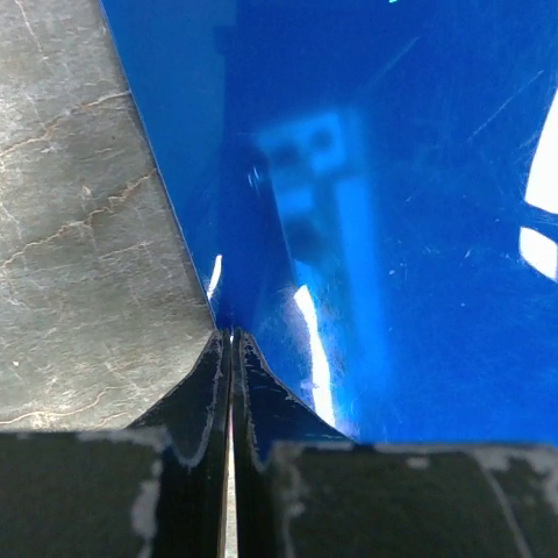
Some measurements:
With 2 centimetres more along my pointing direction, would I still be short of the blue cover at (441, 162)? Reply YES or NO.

YES

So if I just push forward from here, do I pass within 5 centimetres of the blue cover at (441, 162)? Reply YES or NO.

NO

